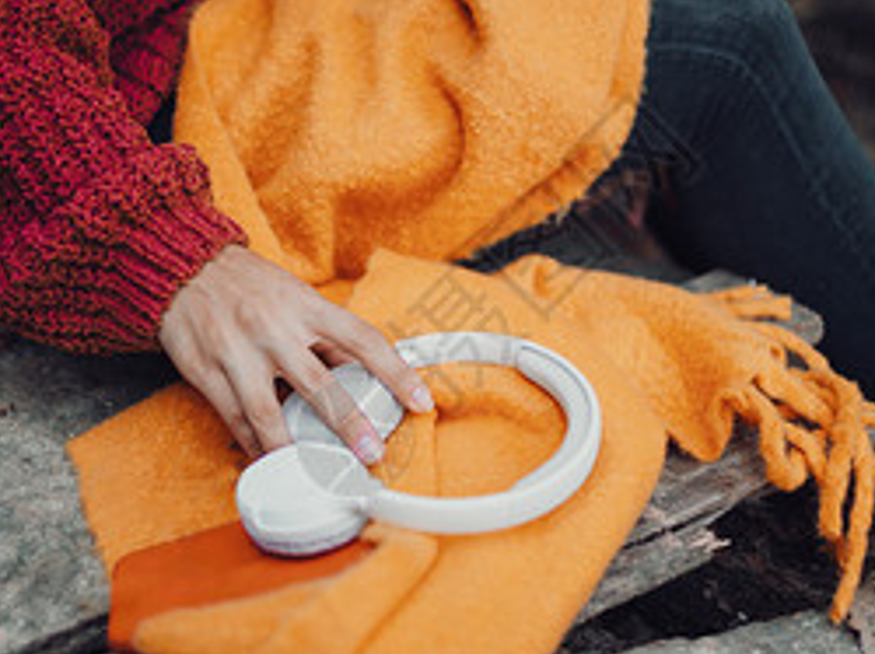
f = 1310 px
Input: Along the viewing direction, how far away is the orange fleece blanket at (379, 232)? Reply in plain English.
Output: Close to 76.2 centimeters.
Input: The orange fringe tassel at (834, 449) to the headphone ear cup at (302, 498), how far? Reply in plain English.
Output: About 27.8 centimeters, straight-line.
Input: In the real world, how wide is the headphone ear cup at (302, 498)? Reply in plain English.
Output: Somewhere near 6.5 centimeters.
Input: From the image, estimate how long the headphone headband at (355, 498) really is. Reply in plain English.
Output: close to 17.3 centimeters
